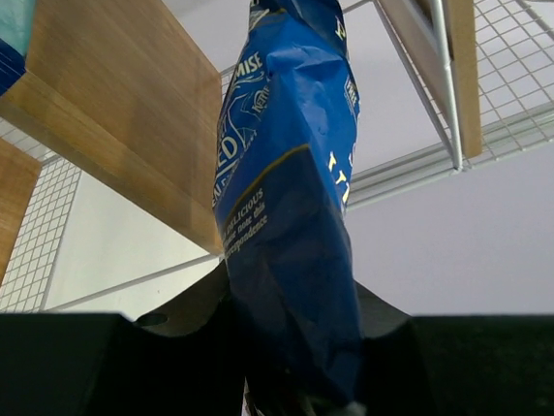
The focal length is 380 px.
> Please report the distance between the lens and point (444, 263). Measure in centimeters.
Looks like 62 centimeters.
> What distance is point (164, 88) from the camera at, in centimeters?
Looks like 25 centimeters.
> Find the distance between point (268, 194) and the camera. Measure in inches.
The depth is 3 inches.
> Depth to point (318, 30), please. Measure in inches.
4 inches from the camera.
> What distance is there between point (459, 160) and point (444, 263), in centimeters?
Roughly 47 centimeters in a straight line.
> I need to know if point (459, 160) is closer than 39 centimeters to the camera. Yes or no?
Yes.
